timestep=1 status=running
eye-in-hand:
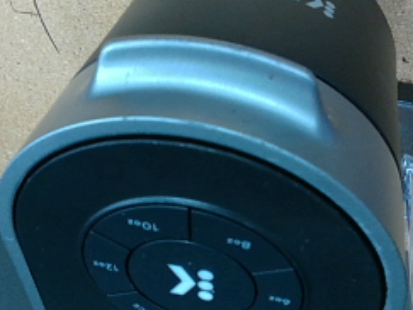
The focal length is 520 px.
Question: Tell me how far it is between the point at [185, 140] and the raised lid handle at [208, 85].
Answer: It comes to 1.3 cm.

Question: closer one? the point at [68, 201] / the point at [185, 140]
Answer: The point at [185, 140] is the nearer one.

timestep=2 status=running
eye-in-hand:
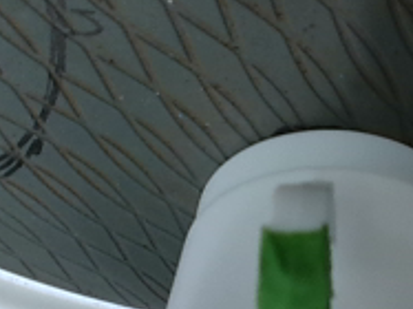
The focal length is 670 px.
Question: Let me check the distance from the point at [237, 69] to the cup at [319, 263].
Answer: Best guess: 6.4 cm.

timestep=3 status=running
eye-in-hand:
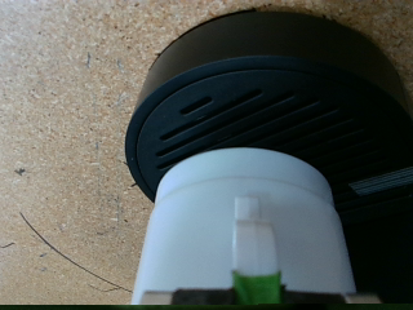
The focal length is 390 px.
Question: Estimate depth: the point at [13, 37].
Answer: Estimated at 16.7 cm.

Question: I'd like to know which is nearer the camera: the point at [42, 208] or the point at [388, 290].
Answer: The point at [388, 290] is the nearer one.

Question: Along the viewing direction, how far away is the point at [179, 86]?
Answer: Close to 13.6 cm.

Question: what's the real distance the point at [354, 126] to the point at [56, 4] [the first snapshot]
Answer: Around 39.7 cm.

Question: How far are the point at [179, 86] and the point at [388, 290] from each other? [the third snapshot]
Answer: Best guess: 11.4 cm.

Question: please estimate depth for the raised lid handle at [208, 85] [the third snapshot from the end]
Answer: The depth is 11.6 cm.

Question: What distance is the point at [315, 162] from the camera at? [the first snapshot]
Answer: That's 11.4 cm.

